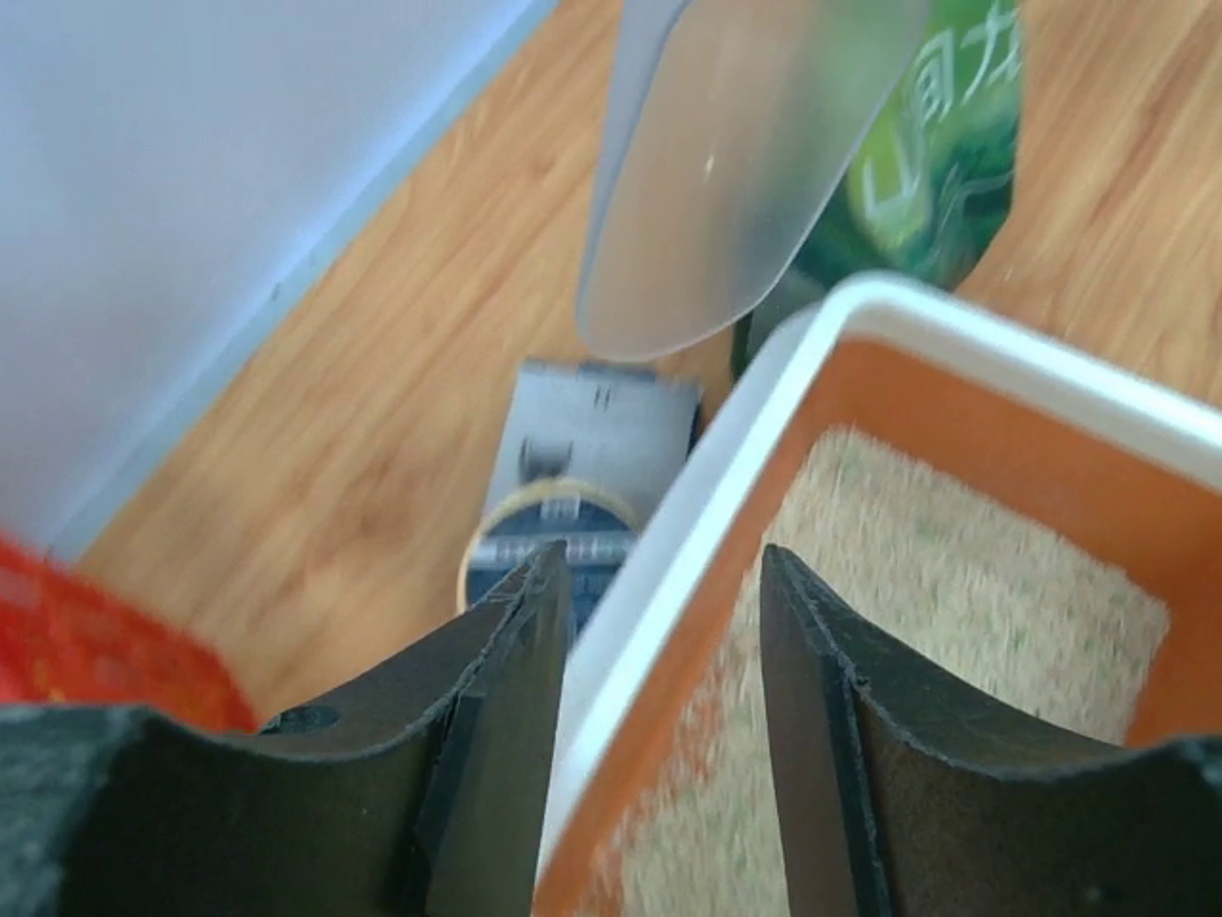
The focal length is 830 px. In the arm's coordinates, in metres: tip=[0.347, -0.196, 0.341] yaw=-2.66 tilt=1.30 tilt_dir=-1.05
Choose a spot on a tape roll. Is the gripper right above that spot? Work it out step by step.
Tape roll: pixel (556, 511)
Spot straight below the gripper: (743, 735)
Gap right in the picture: about -0.090 m
Gap up in the picture: about 0.106 m
Picture right, in the arm's axes = (cos(yaw), sin(yaw)) = (cos(-2.66), sin(-2.66)) = (-0.886, -0.463)
Picture up, in the arm's axes = (-sin(yaw), cos(yaw)) = (0.463, -0.886)
Move = gap right * picture right + gap up * picture up = -0.090 * (-0.886, -0.463) + 0.106 * (0.463, -0.886) = (0.129, -0.052) m
New position = tip + move = (0.347, -0.196) + (0.129, -0.052) = (0.476, -0.248) m
Length of the move = sqrt(0.129^2 + (-0.052)^2) = 0.139 m
Lined up (within 0.02 m)? 0.139 >= 0.02, so no
